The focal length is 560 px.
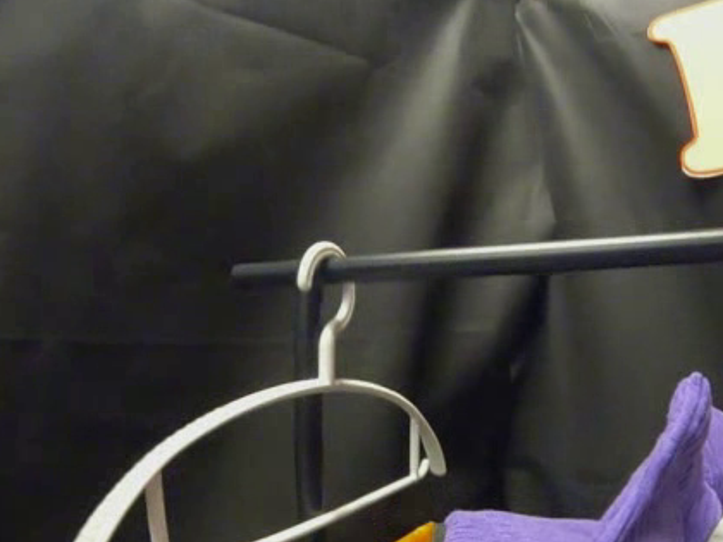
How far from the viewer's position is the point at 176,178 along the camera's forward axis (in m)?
0.482

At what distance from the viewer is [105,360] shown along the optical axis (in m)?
0.411

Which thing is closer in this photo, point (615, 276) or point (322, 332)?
point (322, 332)

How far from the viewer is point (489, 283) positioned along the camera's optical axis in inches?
27.63

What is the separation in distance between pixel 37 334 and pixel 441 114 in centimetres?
61.4

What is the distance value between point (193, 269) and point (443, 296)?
30.3 centimetres

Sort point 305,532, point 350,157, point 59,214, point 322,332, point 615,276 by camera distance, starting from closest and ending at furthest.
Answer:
point 305,532 → point 322,332 → point 59,214 → point 350,157 → point 615,276

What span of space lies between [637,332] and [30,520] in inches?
28.66

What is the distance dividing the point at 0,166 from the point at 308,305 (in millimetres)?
296

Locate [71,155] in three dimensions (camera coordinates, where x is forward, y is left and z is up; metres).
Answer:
(0.416, 0.251, 0.109)

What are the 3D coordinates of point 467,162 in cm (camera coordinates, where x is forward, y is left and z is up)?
(76.0, -14.8, 17.7)

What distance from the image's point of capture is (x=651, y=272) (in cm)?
67.2

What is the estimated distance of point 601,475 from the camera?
2.085 ft

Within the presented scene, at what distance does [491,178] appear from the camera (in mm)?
780

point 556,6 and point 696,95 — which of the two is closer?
point 696,95

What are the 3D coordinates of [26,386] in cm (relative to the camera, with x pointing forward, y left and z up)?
(36.2, 26.3, -9.8)

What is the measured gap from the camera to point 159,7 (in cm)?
49.2

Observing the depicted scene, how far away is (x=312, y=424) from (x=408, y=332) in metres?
0.302

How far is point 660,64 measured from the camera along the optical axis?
28.75 inches

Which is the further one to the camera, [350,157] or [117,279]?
[350,157]

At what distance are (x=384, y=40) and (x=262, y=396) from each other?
0.648 meters

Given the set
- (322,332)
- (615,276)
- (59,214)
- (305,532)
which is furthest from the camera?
(615,276)

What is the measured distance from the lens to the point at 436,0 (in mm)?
840
